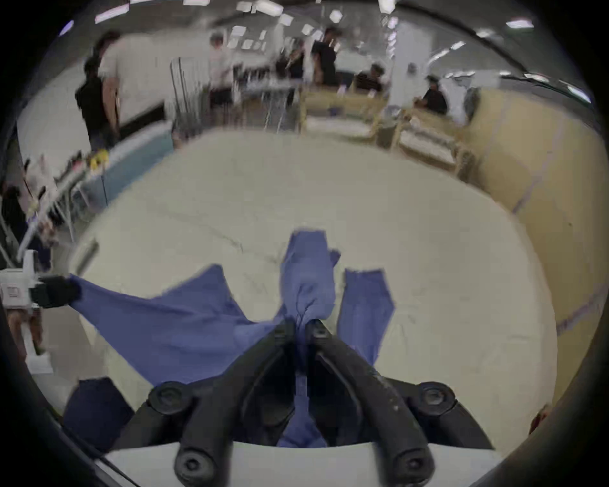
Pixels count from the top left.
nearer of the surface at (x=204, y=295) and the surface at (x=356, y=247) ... The surface at (x=204, y=295).
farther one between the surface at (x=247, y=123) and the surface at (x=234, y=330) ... The surface at (x=247, y=123).
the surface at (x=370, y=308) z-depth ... 30.1 centimeters.
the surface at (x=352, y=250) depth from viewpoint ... 38.7 centimeters.
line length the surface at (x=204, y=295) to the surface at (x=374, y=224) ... 42.0 centimeters.
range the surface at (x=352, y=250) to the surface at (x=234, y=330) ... 28.3 centimeters.
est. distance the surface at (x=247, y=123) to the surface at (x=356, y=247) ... 361.5 centimeters.
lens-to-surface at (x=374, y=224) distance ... 43.9 centimeters.
